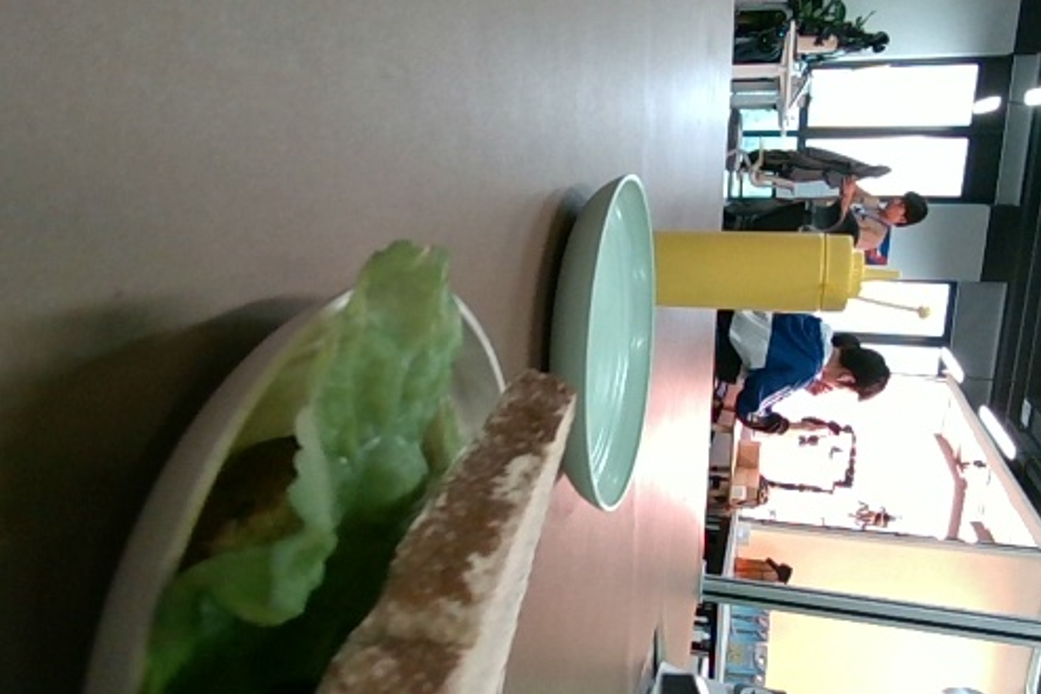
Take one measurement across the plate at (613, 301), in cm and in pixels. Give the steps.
Real size: about 17.5 cm
Edge pixels: (596, 505), (607, 183)
Size in the image = sqrt((607 - 596)^2 + (505 - 183)^2) = 322 px
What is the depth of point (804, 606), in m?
1.559
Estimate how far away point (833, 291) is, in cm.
63.9
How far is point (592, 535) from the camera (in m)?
0.584
